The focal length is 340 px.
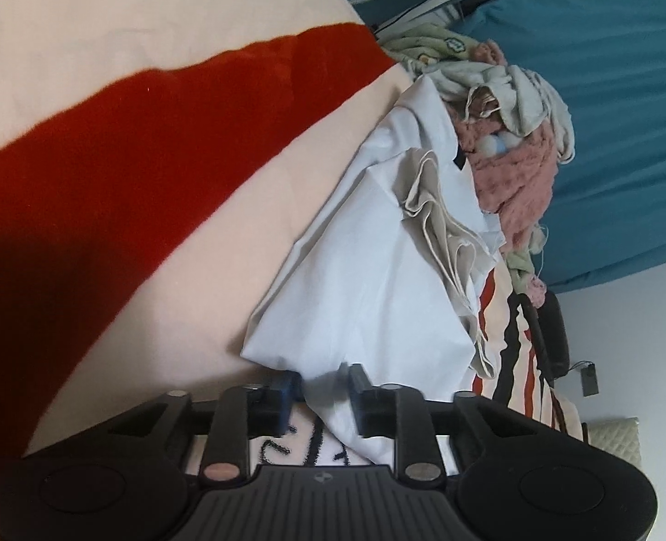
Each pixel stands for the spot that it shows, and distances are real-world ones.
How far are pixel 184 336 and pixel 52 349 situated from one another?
0.183 feet

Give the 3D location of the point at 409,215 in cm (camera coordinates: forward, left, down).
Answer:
(25.9, -5.9, -4.2)

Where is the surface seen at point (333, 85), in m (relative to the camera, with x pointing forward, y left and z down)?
(0.305, -0.001, -0.182)

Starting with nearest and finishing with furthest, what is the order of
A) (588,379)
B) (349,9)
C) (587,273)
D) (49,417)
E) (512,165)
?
(49,417) → (349,9) → (512,165) → (588,379) → (587,273)

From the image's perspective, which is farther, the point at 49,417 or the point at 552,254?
the point at 552,254

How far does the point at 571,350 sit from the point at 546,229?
0.70m

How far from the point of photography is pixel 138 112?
0.439 feet

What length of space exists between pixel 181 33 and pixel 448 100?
3.463 ft

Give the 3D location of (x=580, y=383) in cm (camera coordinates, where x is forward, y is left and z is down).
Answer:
(140.7, -132.1, 57.3)

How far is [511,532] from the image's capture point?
0.132 feet

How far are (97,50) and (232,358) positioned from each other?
174 mm

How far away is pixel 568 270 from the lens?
1774 mm

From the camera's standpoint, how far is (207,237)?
152 millimetres

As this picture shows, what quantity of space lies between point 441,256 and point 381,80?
0.937 ft

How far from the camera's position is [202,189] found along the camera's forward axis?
156 millimetres

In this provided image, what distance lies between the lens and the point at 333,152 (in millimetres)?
262

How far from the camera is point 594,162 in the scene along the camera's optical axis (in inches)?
51.49

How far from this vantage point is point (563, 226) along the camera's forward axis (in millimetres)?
1600

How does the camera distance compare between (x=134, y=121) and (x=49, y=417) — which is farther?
(x=134, y=121)

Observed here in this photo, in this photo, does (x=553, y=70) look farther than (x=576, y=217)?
No

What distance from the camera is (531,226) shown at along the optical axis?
1154mm

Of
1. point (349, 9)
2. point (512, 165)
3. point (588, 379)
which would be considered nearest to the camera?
point (349, 9)

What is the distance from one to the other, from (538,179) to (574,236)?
91.7 cm
